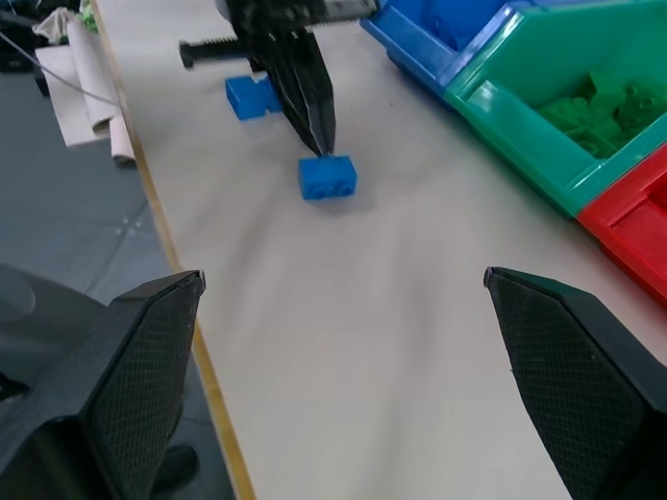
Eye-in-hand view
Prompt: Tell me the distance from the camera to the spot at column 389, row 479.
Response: 14.8 centimeters, roughly.

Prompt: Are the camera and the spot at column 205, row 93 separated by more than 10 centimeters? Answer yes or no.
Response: yes

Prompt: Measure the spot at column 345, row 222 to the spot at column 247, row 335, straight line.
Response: About 8.6 centimeters.

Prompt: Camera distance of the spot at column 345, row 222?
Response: That's 23.1 centimeters.

